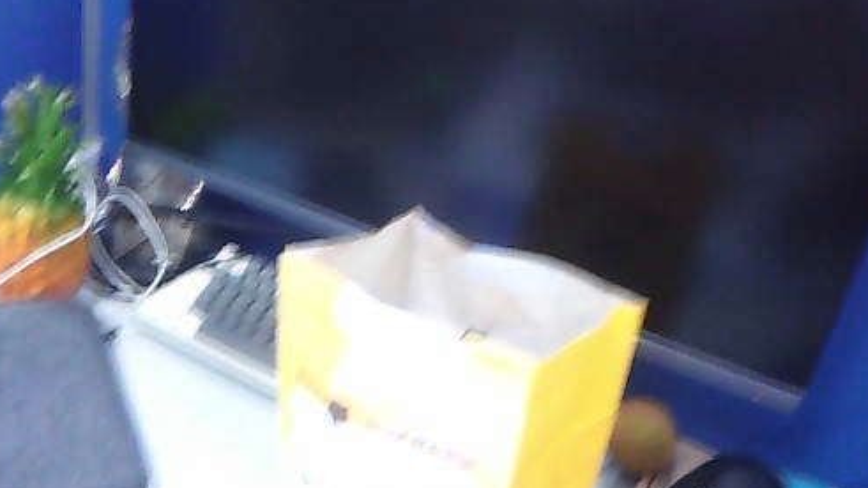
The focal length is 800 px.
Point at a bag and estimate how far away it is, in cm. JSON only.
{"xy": [453, 373], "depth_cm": 36.1}
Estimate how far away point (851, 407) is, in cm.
65.0
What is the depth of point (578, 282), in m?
0.422
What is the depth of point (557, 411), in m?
0.378
